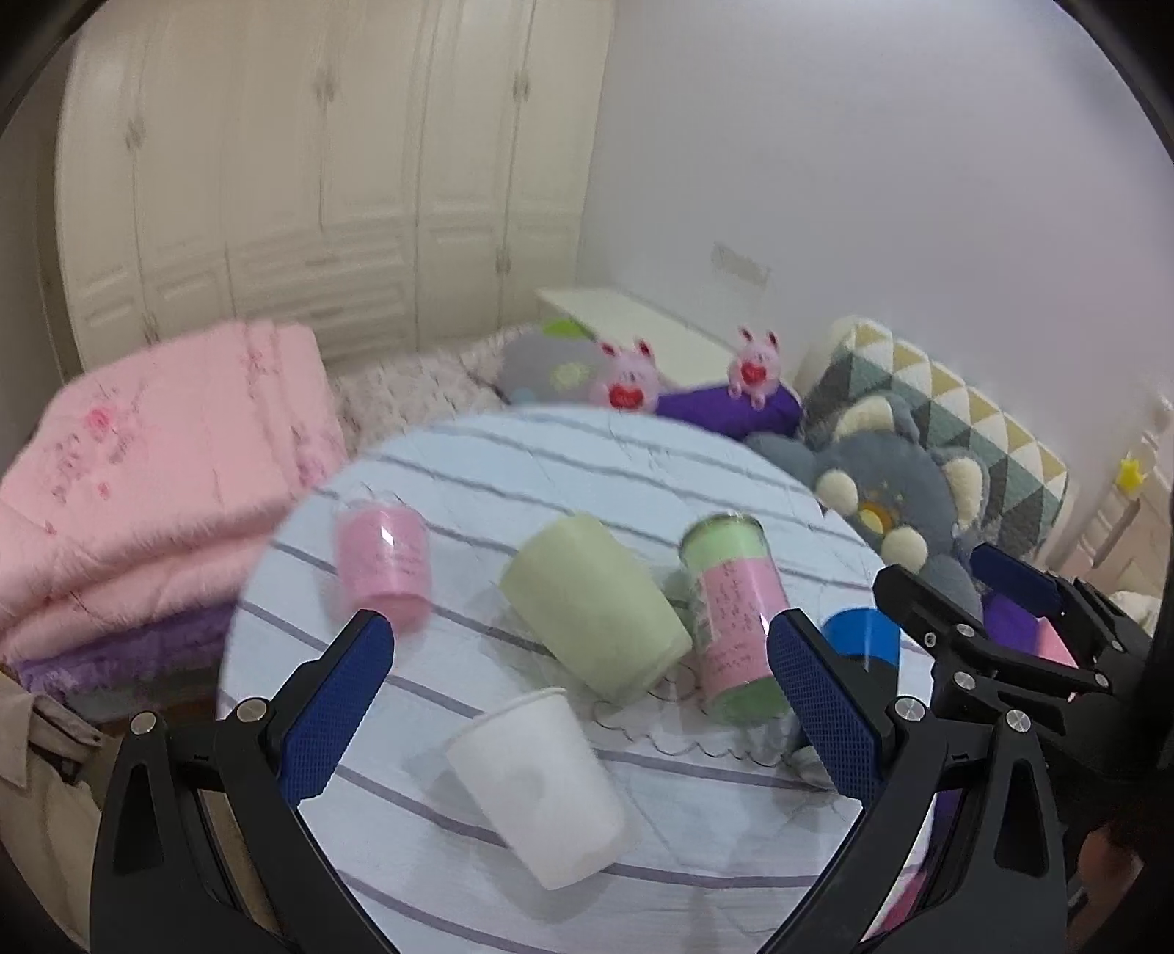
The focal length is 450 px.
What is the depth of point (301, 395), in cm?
90.9
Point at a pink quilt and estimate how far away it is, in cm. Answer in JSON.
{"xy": [254, 432], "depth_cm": 69.6}
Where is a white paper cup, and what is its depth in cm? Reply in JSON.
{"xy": [523, 759], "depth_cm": 16.7}
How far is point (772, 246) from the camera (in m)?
1.17
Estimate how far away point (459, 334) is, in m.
1.97
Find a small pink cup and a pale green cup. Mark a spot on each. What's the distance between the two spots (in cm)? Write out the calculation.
Small pink cup: pixel (381, 541), depth ≈ 25.8 cm
Pale green cup: pixel (580, 591), depth ≈ 24.3 cm
Gap in the image plane ≈ 12.4 cm
Depth gap = 25.8 - 24.3 = 1.5 cm
Distance = √(gap in the image plane² + depth gap²) = √(12.4² + 1.5²) = 12.5 cm
